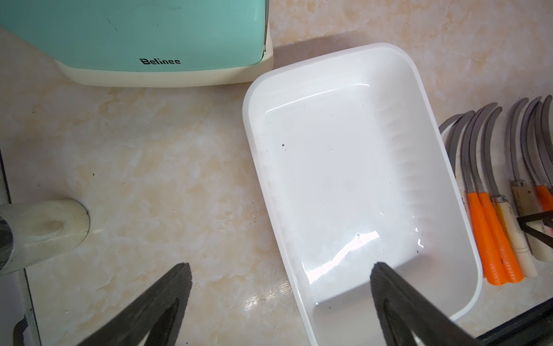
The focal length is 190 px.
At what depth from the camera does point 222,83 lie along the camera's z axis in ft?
0.917

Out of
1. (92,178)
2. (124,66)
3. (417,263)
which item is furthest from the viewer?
(417,263)

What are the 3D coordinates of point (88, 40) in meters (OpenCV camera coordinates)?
(-0.185, -0.114, 0.188)

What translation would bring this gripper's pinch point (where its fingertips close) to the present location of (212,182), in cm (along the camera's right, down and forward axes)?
(-9.6, -2.7, 18.7)

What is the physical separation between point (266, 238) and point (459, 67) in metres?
0.457

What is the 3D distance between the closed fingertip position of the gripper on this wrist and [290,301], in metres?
0.235

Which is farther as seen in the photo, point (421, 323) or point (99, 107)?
point (99, 107)

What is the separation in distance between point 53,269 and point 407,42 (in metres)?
0.624

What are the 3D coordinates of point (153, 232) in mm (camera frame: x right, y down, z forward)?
(-171, 86, 266)

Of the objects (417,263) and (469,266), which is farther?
(417,263)

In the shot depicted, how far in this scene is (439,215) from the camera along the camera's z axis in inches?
11.27

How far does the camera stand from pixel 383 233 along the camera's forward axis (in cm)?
31.4

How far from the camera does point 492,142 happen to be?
0.362 m

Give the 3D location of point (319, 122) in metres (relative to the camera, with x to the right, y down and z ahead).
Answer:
(0.066, -0.064, 0.310)

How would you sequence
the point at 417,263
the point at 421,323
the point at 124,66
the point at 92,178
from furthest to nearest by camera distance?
the point at 417,263, the point at 92,178, the point at 124,66, the point at 421,323

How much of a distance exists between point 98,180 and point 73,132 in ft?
0.227

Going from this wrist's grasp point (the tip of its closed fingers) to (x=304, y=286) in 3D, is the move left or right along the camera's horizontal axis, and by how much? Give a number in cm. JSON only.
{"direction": "right", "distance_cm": 3.9}

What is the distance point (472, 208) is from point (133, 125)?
1.842ft

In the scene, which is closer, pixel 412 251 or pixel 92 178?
pixel 92 178

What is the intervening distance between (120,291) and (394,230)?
0.406 m

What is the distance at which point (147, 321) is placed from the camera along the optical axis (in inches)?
2.78

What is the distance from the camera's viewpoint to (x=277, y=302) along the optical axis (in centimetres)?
28.3

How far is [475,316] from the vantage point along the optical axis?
1.086ft

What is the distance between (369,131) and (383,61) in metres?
0.097

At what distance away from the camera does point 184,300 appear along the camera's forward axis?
95mm

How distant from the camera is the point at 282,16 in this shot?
31.8 cm

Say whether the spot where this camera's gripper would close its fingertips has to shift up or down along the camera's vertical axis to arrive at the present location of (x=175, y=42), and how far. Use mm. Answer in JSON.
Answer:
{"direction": "up", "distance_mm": 170}
